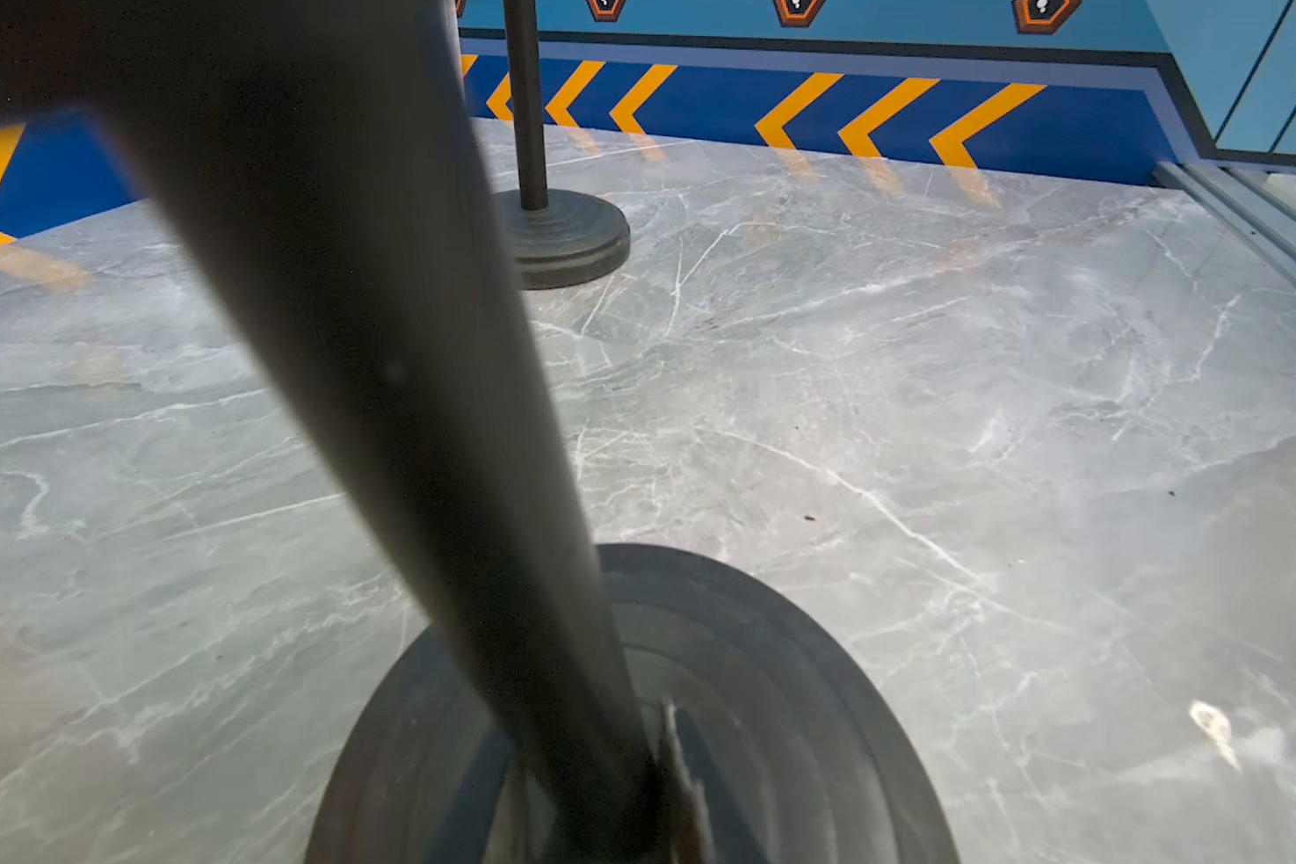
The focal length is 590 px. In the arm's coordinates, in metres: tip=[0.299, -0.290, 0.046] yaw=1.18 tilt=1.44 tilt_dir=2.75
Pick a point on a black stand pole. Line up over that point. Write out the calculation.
Black stand pole: pixel (568, 230)
Spot straight below the gripper: (595, 846)
Offset right in the picture ≈ -0.014 m
Offset up in the picture ≈ 0.275 m
Picture right, in the arm's axes = (cos(yaw), sin(yaw)) = (cos(1.18), sin(1.18)) = (0.381, 0.925)
Picture up, in the arm's axes = (-sin(yaw), cos(yaw)) = (-0.925, 0.381)
Move = offset right · picture right + offset up · picture up = -0.014 · (0.381, 0.925) + 0.275 · (-0.925, 0.381) = (-0.260, 0.092) m
Goal = tip + move = (0.299, -0.290) + (-0.260, 0.092) = (0.039, -0.198) m
Distance to move = √((-0.260)² + 0.092²) = 0.276 m
Lined up already (within 0.02 m)? 0.276 ≥ 0.02, so no
